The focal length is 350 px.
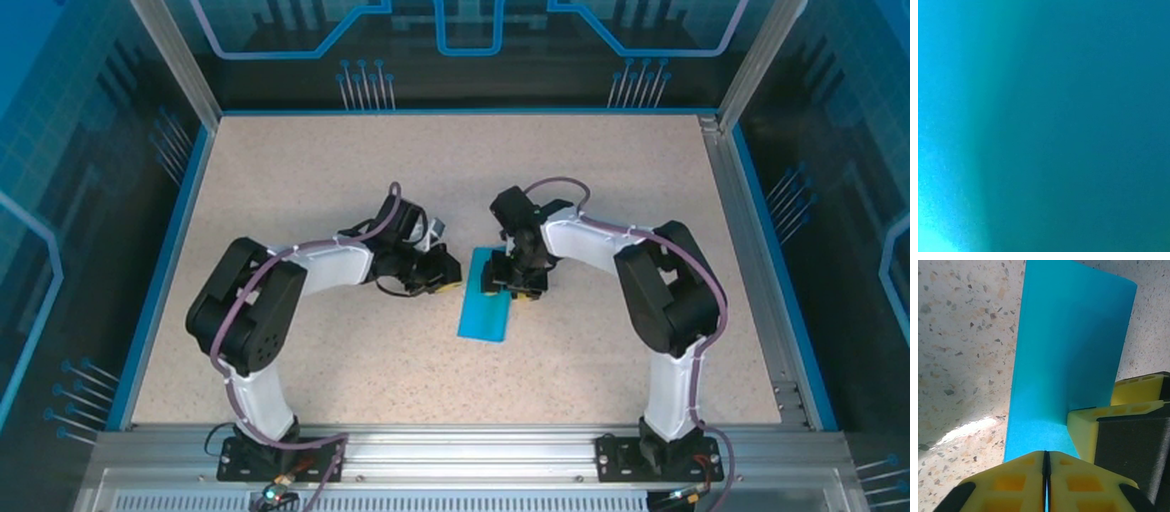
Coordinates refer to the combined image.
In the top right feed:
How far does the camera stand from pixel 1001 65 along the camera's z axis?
7.6 cm

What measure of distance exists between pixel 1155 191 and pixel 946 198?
56 mm

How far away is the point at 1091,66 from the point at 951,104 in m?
0.04

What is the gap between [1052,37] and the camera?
70mm

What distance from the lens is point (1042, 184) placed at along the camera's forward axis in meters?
0.08

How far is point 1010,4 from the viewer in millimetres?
71

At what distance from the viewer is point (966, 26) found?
0.08 m

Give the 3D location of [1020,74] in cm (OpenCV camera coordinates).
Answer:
(-0.5, -1.1, 7.5)

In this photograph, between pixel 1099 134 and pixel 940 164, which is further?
pixel 940 164

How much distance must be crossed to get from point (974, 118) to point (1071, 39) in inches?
1.18

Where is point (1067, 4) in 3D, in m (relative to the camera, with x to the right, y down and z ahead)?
(0.005, -0.022, 0.067)

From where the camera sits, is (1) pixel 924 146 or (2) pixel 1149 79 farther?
(1) pixel 924 146

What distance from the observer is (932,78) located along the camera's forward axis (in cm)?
8.4

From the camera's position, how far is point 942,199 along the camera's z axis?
0.323ft

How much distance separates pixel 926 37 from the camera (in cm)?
8.1

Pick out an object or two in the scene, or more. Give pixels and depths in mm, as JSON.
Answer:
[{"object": "paper", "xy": [1060, 117], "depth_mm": 75}]
